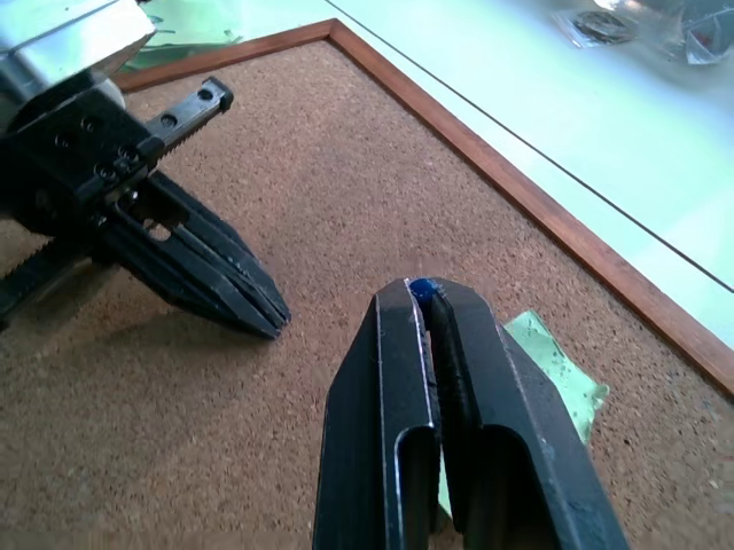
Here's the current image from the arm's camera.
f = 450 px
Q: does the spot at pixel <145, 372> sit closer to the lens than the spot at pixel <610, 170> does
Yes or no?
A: yes
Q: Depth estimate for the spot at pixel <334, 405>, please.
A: Around 6.7 cm.
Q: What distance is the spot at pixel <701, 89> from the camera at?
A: Roughly 31.6 cm.
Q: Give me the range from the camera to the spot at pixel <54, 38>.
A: I'd say 10.5 cm.
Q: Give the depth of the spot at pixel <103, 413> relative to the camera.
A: I'd say 16.0 cm.
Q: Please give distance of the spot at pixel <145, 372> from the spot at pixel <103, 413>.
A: It's about 1.9 cm.
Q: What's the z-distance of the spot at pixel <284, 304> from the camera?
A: Roughly 18.0 cm.
